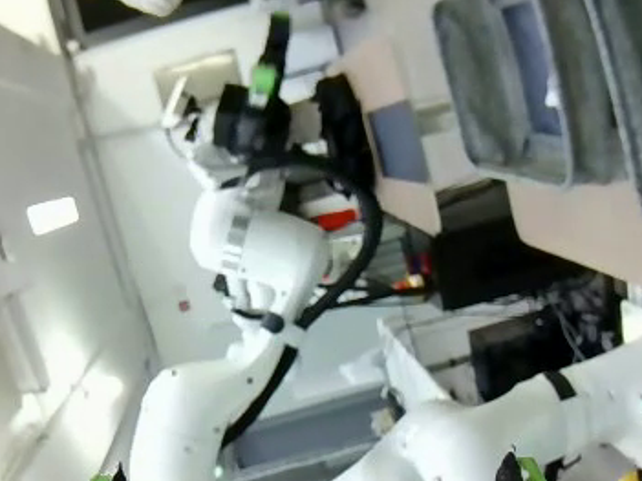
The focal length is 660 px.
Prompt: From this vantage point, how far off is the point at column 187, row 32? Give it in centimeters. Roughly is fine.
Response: ~582 cm

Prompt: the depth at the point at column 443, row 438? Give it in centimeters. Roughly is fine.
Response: ~75 cm

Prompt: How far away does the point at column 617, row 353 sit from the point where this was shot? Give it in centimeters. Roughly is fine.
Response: ~84 cm

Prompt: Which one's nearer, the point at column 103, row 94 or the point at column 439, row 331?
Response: The point at column 439, row 331

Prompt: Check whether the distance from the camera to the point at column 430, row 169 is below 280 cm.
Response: Yes

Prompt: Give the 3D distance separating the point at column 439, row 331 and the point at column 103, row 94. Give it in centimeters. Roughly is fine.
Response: ~416 cm

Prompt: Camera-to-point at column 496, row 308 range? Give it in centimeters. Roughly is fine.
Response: ~304 cm

